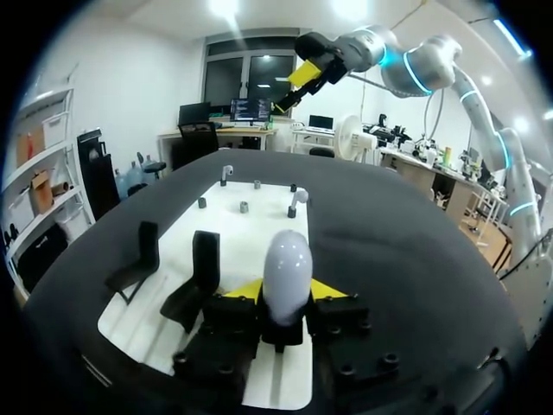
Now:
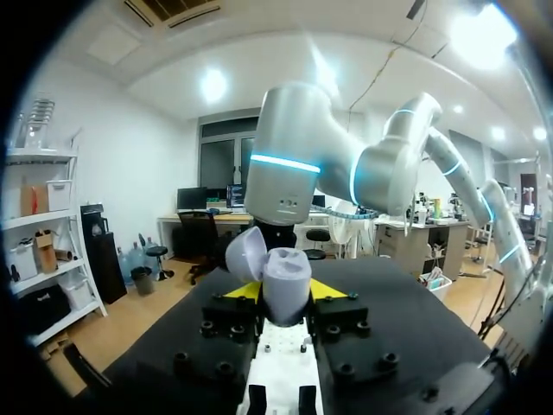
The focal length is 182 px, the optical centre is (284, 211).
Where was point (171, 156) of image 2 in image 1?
[174, 76]
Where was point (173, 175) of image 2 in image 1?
[175, 94]
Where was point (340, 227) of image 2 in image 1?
[345, 142]
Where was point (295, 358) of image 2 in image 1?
[279, 225]
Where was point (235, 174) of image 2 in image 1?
[241, 89]
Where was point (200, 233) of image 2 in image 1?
[200, 145]
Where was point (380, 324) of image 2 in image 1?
[388, 215]
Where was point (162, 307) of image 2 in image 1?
hidden
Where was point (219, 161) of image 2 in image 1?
[226, 77]
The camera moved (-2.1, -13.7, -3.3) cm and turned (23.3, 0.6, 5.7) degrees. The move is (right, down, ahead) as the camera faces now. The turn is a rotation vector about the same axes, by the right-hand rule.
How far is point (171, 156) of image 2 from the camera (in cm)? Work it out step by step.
Same point in image 1: (174, 76)
Lens distortion: too large to triangulate
Depth ≈ 255.8 cm
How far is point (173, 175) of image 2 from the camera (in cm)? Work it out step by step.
Same point in image 1: (175, 94)
Lens distortion: too large to triangulate
Depth ≈ 264.5 cm
